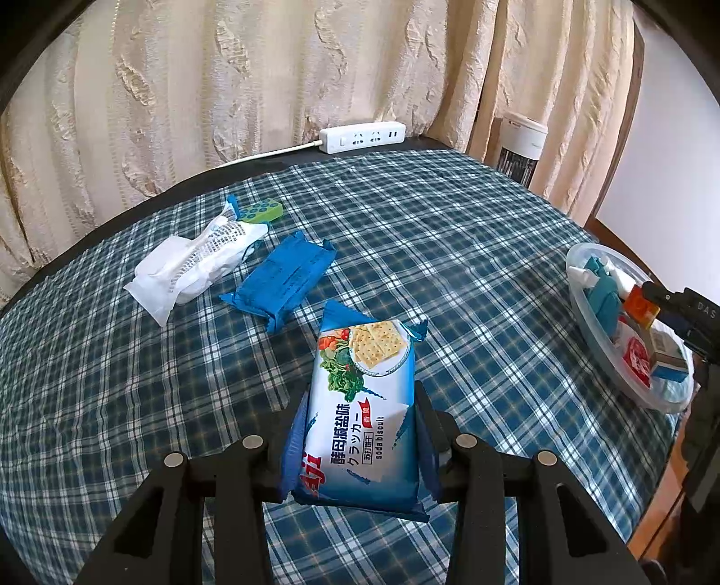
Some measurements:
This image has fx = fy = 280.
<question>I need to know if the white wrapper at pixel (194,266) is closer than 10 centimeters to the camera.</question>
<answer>No.</answer>
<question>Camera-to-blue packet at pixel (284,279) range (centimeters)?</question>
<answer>19.8</answer>
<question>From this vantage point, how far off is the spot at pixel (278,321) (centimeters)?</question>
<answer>18.5</answer>
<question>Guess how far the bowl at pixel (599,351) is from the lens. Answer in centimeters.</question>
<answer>16.2</answer>
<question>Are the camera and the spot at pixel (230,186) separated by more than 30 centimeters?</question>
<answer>Yes.</answer>
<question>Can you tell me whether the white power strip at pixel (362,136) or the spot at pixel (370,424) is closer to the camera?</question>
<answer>spot at pixel (370,424)</answer>
